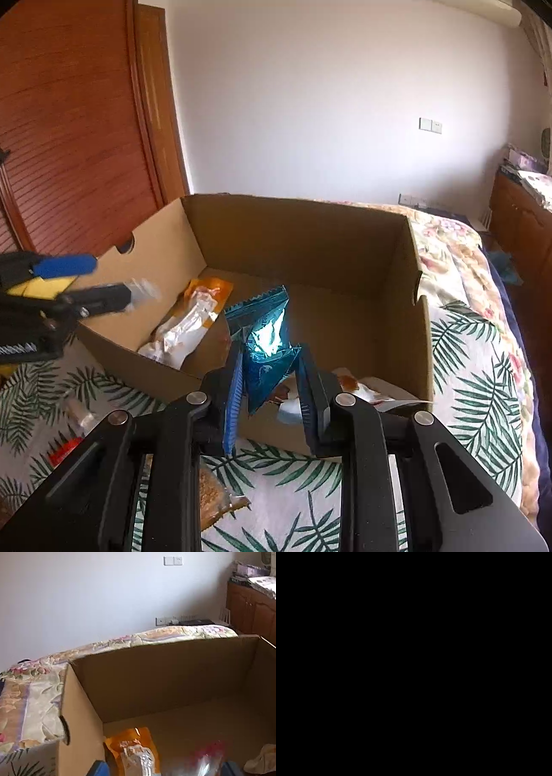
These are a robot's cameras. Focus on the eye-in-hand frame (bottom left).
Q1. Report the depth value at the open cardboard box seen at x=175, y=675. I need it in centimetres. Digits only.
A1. 32.1

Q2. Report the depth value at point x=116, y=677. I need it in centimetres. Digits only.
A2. 30.4

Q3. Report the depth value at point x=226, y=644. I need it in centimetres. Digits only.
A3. 31.0

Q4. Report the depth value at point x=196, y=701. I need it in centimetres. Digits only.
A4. 35.5

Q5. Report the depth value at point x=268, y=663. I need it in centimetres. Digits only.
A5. 29.5

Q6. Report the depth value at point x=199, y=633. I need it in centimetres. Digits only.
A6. 123.7

